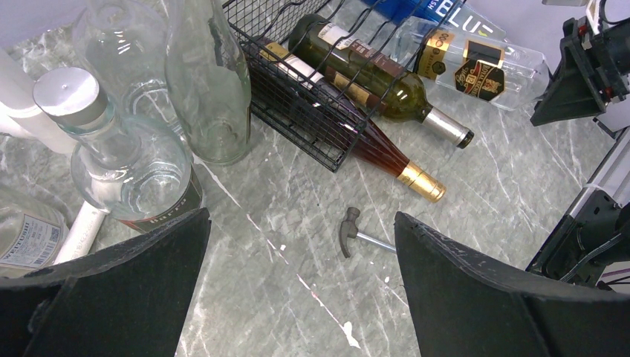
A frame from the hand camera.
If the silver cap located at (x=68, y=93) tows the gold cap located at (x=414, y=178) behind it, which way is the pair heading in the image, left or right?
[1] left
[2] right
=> 1
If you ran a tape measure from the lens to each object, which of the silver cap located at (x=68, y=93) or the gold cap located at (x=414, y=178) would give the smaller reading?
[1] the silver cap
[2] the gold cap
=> 1
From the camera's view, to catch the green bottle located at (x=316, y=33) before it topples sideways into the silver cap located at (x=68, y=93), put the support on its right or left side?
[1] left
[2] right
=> 1
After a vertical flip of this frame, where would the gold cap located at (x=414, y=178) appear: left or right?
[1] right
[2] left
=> 1
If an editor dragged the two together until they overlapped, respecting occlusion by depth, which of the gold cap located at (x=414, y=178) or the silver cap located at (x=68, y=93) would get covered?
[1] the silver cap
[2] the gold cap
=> 2
